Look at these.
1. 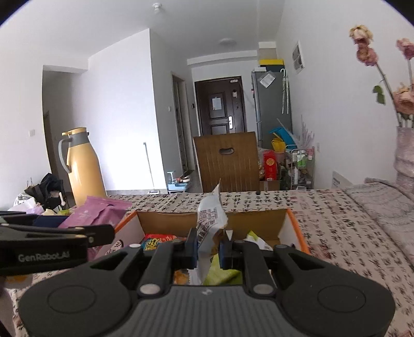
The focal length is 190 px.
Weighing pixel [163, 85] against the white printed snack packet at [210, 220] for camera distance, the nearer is the white printed snack packet at [210, 220].
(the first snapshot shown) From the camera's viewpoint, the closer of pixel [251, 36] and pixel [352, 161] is pixel [352, 161].
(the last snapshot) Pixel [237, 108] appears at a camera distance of 4.39 m.
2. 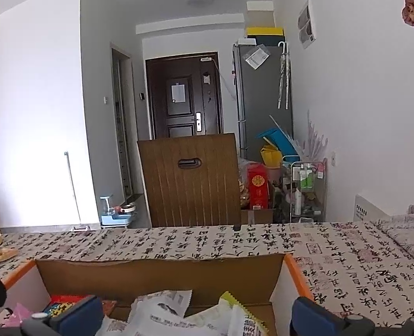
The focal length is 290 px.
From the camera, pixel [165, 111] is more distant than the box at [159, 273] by 4.42 m.
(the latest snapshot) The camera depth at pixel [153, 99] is 4.71 m.
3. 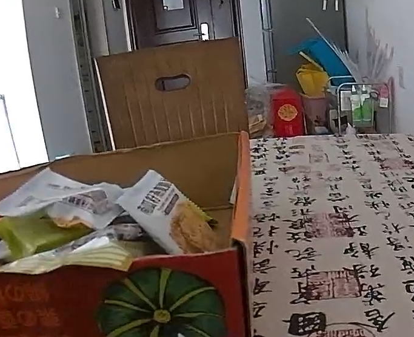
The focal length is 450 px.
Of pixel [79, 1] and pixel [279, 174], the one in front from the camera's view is pixel [279, 174].
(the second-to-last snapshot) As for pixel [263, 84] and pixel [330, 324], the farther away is pixel [263, 84].
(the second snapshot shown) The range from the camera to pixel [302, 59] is 2.34 m.
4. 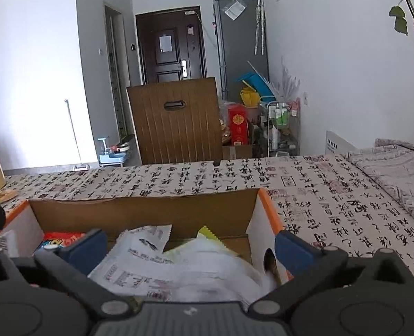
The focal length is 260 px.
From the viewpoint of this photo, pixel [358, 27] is 0.86 m away.
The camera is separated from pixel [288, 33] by 1.87 m.
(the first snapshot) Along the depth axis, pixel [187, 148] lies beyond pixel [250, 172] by 2.79 m.
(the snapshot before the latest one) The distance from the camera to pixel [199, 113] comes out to 1.24 m.
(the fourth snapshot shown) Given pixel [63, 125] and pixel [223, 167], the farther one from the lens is pixel [63, 125].
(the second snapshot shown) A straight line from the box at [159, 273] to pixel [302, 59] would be 2.46 m long.
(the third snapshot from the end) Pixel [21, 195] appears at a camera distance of 2.75 m.
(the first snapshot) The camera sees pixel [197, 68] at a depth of 4.13 m.
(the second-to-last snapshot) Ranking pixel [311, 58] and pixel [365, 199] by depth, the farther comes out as pixel [311, 58].
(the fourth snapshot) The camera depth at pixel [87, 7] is 2.34 m.
